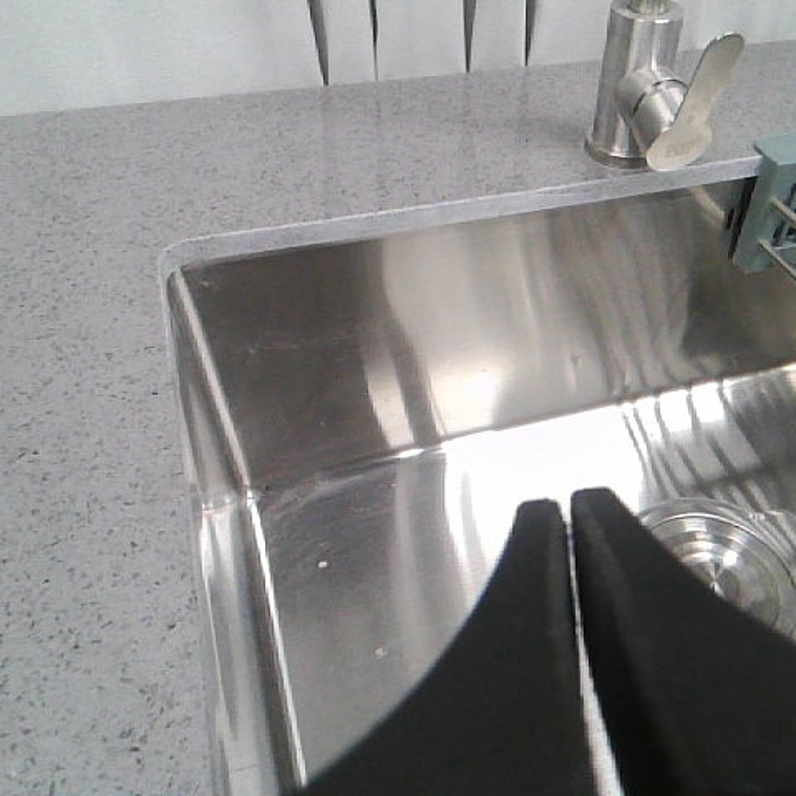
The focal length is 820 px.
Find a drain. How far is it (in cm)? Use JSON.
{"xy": [710, 534], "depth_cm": 54.8}
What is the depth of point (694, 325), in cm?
60.2
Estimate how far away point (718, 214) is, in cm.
54.2
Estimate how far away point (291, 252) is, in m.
0.44
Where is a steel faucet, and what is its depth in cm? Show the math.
Location: (652, 116)
Edge pixels: (601, 75), (717, 97)
Apparent size = √((717 - 601)² + (97 - 75)²) = 118 px
Actual size ≈ 7.0 cm
Depth = focal length × actual size / apparent size = 820 × 7.0 / 118 = 48.6 cm
